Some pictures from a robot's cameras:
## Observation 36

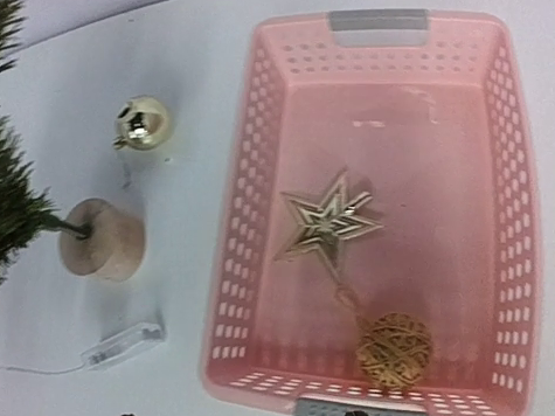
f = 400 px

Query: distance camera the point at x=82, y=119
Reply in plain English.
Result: Close to 45.6 cm.
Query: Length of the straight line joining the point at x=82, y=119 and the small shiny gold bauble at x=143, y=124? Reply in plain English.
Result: I'd say 13.9 cm.
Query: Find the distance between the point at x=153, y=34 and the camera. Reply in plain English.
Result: 46.9 cm or so.
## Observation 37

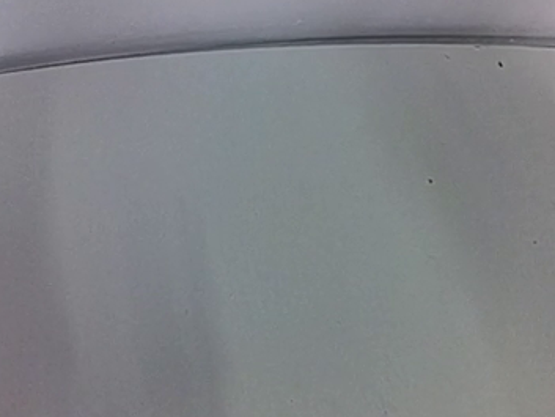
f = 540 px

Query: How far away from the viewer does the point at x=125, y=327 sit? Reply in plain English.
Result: I'd estimate 26.6 cm.
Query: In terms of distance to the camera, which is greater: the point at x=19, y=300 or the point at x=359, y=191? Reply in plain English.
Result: The point at x=359, y=191.
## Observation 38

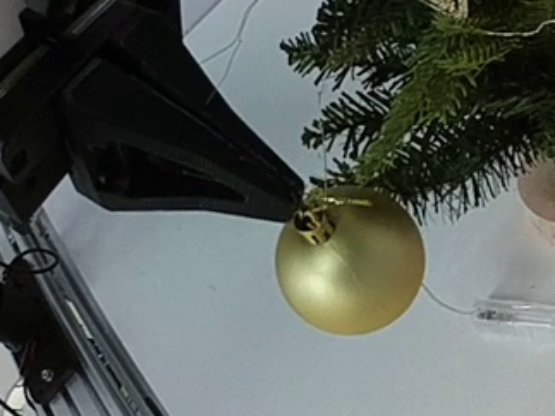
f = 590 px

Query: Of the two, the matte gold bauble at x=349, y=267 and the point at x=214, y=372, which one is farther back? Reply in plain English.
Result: The point at x=214, y=372 is the more distant one.
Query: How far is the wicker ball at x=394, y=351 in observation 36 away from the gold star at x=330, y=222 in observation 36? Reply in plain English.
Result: I get 12.2 cm.
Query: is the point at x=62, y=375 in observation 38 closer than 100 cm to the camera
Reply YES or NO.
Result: YES.
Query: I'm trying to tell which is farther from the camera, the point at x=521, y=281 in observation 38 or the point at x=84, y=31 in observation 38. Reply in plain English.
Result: The point at x=521, y=281 in observation 38, by depth.
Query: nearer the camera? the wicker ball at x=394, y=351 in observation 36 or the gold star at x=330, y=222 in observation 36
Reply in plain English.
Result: The wicker ball is closer.
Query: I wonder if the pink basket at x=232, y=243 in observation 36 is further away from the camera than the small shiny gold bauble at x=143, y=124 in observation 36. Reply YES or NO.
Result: NO.
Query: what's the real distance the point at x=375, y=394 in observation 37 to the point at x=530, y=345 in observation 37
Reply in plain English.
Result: Straight line: 10.1 cm.
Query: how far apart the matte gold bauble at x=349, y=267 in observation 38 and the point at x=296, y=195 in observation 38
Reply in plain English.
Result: 3.2 cm or so.
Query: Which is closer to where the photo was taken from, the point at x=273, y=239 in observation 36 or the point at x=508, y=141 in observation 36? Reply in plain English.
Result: That's the point at x=508, y=141 in observation 36.
